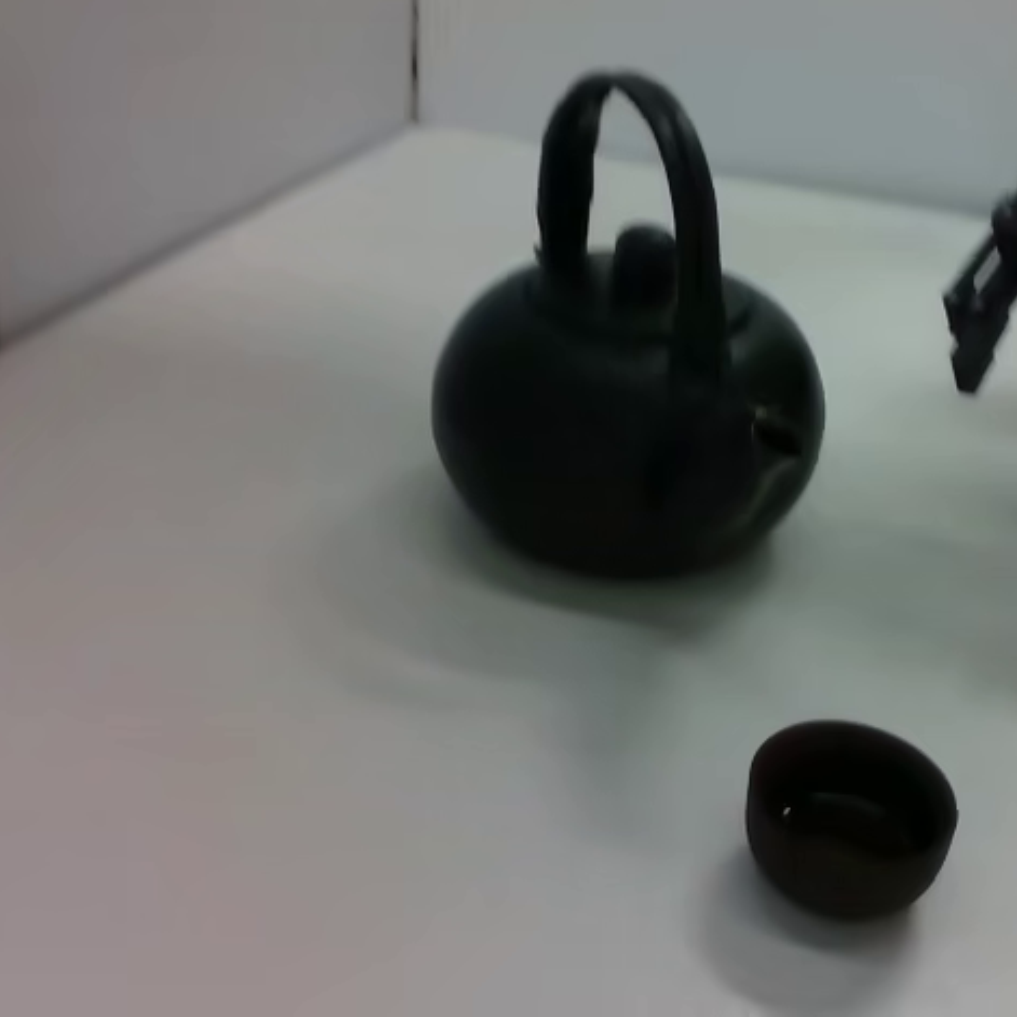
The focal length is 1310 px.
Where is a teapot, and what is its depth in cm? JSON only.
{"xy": [629, 396], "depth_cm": 38.3}
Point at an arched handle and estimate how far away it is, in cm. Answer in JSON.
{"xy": [573, 132], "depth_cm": 42.4}
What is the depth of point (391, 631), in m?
0.41
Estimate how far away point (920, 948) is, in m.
0.32
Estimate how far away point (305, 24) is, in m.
0.71
